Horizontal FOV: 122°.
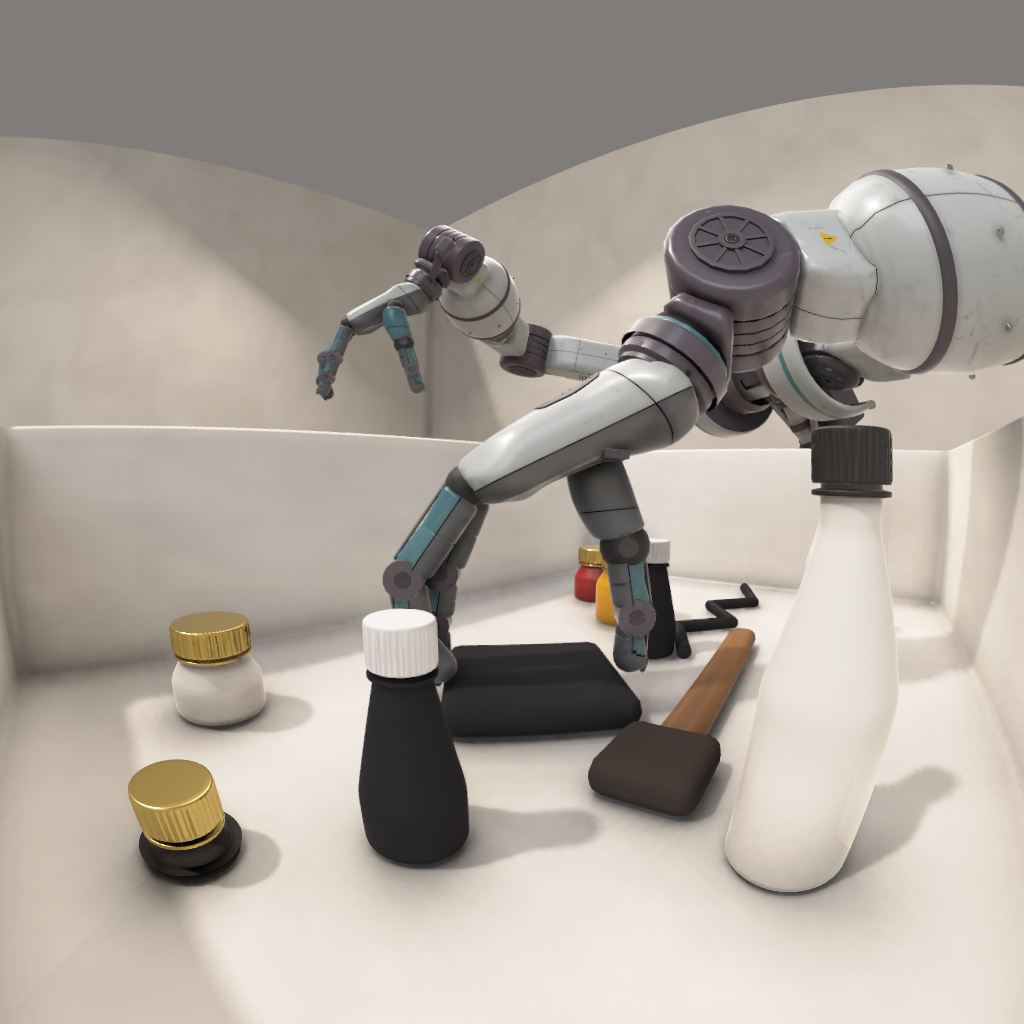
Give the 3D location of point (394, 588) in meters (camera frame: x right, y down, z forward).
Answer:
(-0.062, 0.041, 0.247)

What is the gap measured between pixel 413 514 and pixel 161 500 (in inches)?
9.86

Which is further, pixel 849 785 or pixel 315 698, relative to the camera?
pixel 315 698

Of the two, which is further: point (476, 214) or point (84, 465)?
point (476, 214)

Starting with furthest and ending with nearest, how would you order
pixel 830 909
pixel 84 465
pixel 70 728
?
pixel 84 465
pixel 70 728
pixel 830 909

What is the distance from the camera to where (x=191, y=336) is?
189.1cm

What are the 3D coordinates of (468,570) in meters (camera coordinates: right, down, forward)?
(-0.050, 0.067, 0.547)

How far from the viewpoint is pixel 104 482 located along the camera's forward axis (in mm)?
263

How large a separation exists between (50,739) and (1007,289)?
581 mm

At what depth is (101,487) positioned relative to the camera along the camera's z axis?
26.1 centimetres

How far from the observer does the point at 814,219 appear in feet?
0.682

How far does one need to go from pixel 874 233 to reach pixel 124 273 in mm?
2670

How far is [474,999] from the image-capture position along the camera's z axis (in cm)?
7.9

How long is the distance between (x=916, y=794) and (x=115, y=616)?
500 mm

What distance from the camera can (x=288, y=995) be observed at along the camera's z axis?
70 mm

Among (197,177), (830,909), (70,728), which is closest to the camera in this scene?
(830,909)

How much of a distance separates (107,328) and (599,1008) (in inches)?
102.56

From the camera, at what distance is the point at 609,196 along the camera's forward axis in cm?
205.8

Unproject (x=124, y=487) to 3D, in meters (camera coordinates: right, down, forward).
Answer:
(-0.288, -0.018, 0.275)

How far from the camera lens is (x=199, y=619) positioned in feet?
0.773

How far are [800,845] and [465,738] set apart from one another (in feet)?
0.564

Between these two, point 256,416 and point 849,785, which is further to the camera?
point 256,416

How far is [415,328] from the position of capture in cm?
293.4
